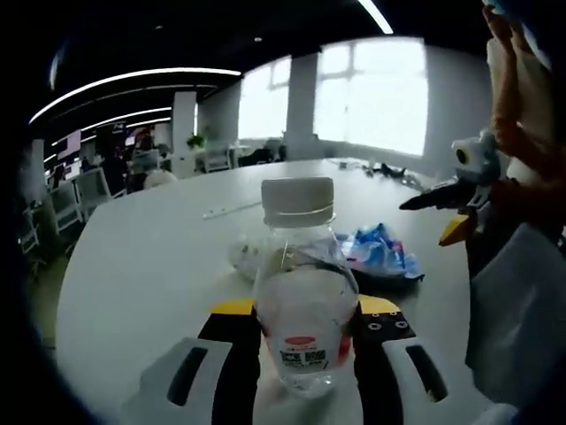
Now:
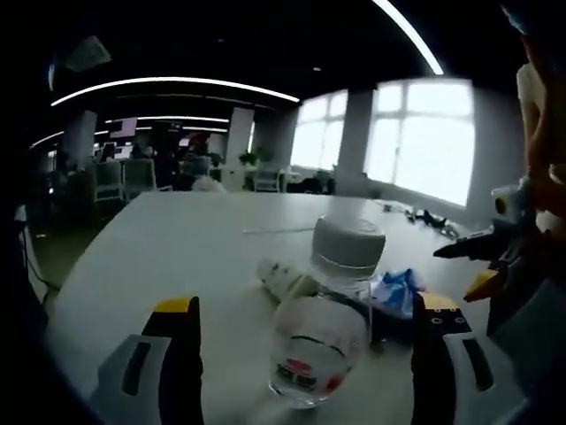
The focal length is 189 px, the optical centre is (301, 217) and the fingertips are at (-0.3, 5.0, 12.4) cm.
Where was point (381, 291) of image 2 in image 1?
[359, 251]
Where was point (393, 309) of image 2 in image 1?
[375, 268]
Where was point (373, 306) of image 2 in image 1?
[353, 268]
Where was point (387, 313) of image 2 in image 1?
[372, 274]
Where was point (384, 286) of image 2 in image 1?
[360, 245]
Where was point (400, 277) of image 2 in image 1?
[373, 233]
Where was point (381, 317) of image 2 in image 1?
[365, 278]
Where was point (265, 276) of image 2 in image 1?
[237, 261]
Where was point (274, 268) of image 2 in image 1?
[244, 251]
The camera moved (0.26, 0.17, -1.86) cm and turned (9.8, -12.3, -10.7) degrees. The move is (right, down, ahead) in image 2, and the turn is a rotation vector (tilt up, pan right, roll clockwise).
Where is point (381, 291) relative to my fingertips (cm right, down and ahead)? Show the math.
Same point in image 1: (359, 251)
Lens distortion: too large to triangulate
Depth ≈ 22.5 cm
Right of the camera ≈ 10.9 cm
Down from the camera ≈ 10.0 cm
From the fingertips = (right, down, depth) - fingertips = (10.9, 10.0, 22.5) - (-0.3, 5.0, 12.4) = (11.2, 5.0, 10.1) cm
Between the fingers? no
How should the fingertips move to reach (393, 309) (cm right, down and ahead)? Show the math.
Same point in image 1: (375, 268)
Lens distortion: too large to triangulate
Depth ≈ 20.1 cm
Right of the camera ≈ 11.8 cm
Down from the camera ≈ 11.8 cm
From the fingertips = (right, down, depth) - fingertips = (11.8, 11.8, 20.1) - (-0.3, 5.0, 12.4) = (12.1, 6.8, 7.7) cm
Between the fingers? no
